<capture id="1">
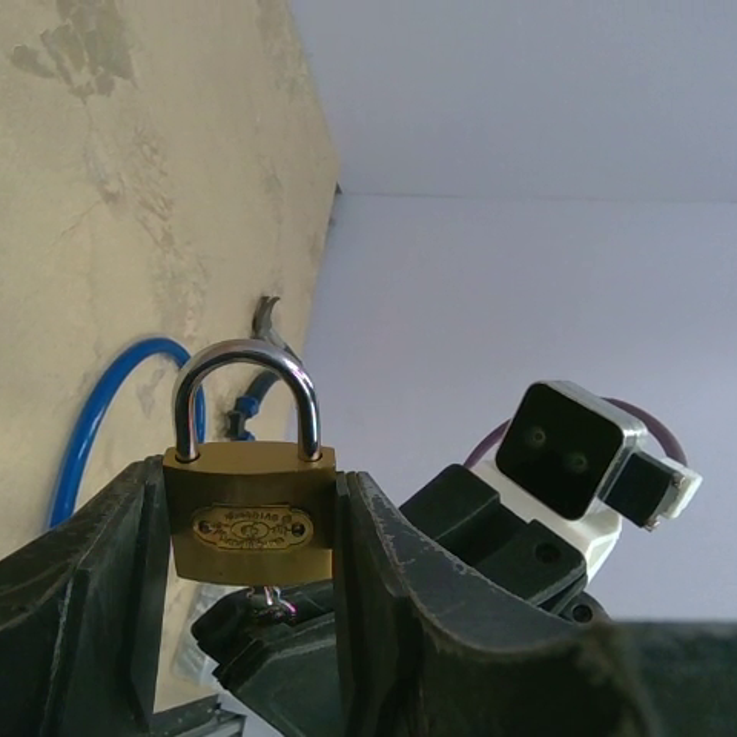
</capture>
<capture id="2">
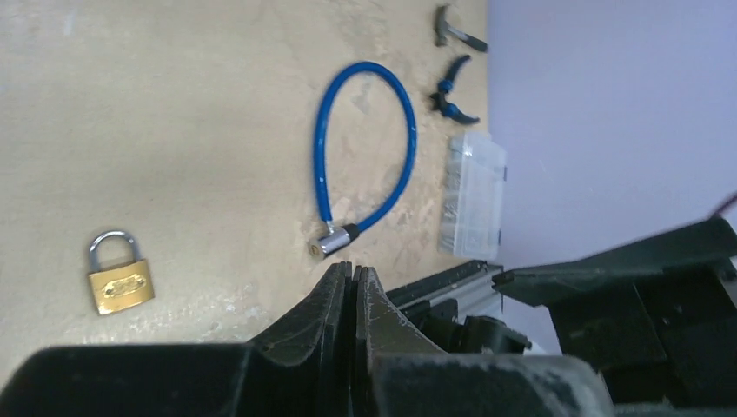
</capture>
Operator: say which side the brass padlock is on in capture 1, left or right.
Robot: left
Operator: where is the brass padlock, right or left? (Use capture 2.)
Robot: left
